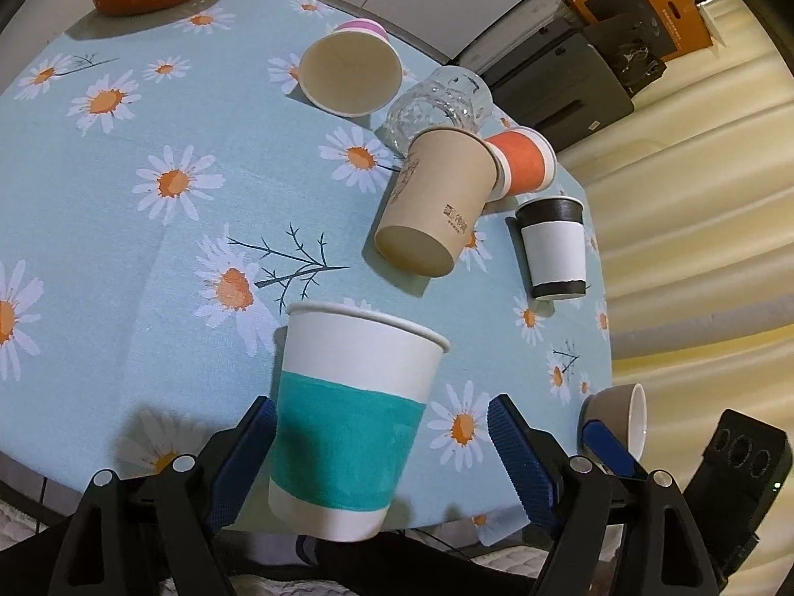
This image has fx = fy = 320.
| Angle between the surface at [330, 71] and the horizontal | 84 degrees |
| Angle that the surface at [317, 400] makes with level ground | 48 degrees |
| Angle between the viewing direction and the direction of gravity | 37 degrees |
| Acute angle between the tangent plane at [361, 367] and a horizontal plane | 25 degrees |
